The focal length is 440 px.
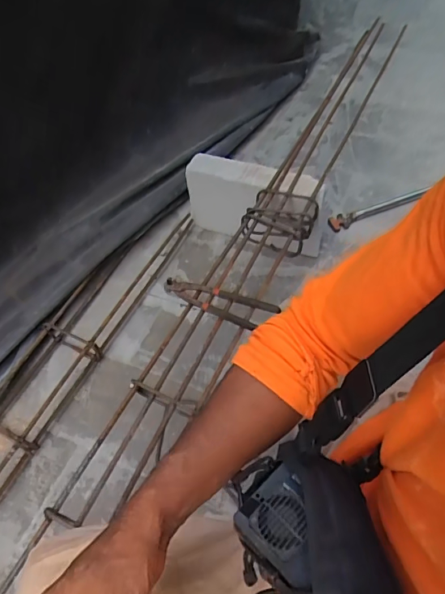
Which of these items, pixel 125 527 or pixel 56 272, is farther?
pixel 56 272

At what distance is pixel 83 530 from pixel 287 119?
137.2 centimetres

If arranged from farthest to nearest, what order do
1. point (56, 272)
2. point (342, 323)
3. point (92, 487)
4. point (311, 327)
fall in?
1. point (56, 272)
2. point (92, 487)
3. point (311, 327)
4. point (342, 323)

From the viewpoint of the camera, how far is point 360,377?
33.8 cm

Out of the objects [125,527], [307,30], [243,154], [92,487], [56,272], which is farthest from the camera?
[307,30]

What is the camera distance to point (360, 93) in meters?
1.576

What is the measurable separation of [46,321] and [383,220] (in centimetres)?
89.3

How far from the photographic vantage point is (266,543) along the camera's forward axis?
32.6cm

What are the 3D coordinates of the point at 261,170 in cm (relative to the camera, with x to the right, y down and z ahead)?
(9.3, -29.8, 104.5)

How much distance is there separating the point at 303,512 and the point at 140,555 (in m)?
0.130

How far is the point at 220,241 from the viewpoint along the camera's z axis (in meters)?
1.194

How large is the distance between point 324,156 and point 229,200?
46.8 centimetres

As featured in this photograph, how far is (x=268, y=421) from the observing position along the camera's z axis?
407mm

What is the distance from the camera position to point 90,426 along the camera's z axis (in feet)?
3.020

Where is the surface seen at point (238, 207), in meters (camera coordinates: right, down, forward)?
(0.041, -0.227, 1.121)

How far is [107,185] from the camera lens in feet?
4.222

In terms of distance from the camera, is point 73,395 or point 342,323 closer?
point 342,323

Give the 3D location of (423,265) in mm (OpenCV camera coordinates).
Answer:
(148, -23, 325)

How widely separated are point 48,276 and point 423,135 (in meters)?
1.220

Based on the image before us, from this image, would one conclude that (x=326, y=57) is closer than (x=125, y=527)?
No

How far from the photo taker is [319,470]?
37.3cm

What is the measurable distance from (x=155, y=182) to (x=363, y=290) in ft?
3.097

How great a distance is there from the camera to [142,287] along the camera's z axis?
3.624ft
